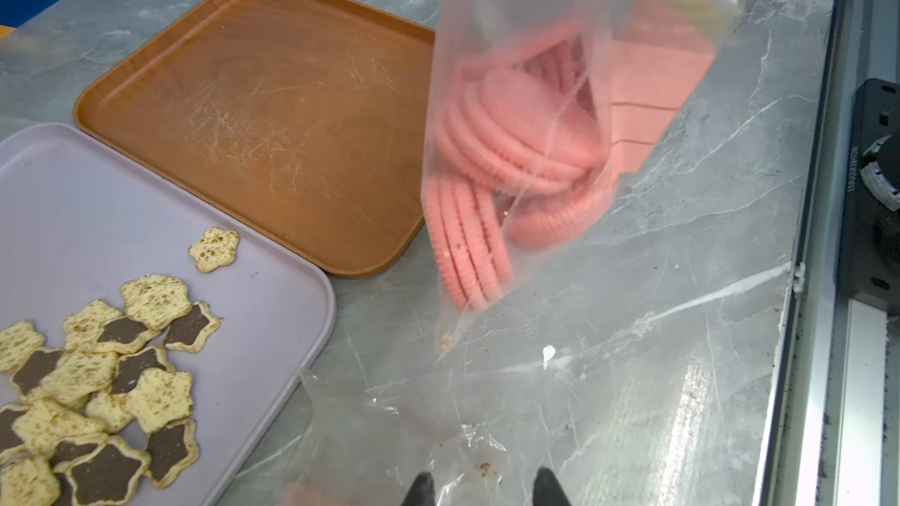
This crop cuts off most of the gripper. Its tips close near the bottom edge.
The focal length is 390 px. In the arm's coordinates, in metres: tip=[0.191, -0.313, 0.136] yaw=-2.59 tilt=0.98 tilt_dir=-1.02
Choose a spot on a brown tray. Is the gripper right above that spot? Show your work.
Brown tray: at (268, 103)
Spot straight below the gripper: (488, 497)
Error right in the image ≈ -0.179 m
Error up in the image ≈ 0.269 m
Image right, in the arm's axes = (cos(yaw), sin(yaw)) = (cos(-2.59), sin(-2.59)) = (-0.852, -0.524)
Image up, in the arm's axes = (-sin(yaw), cos(yaw)) = (0.524, -0.852)
Move = error right * image right + error up * image up = -0.179 * (-0.852, -0.524) + 0.269 * (0.524, -0.852) = (0.293, -0.135) m
New position = tip + move = (0.191, -0.313) + (0.293, -0.135) = (0.484, -0.448) m
Distance to move = sqrt(0.293^2 + (-0.135)^2) = 0.323 m
Lined up (within 0.02 m)? 0.323 >= 0.02, so no
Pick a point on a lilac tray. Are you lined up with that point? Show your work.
Lilac tray: at (63, 221)
Spot straight below the gripper: (488, 497)
Error right in the image ≈ -0.298 m
Error up in the image ≈ 0.161 m
Image right, in the arm's axes = (cos(yaw), sin(yaw)) = (cos(-2.59), sin(-2.59)) = (-0.852, -0.524)
Image up, in the arm's axes = (-sin(yaw), cos(yaw)) = (0.524, -0.852)
Move = error right * image right + error up * image up = -0.298 * (-0.852, -0.524) + 0.161 * (0.524, -0.852) = (0.338, 0.019) m
New position = tip + move = (0.191, -0.313) + (0.338, 0.019) = (0.529, -0.294) m
Distance to move = sqrt(0.338^2 + 0.019^2) = 0.339 m
Lined up (within 0.02 m)? 0.339 >= 0.02, so no
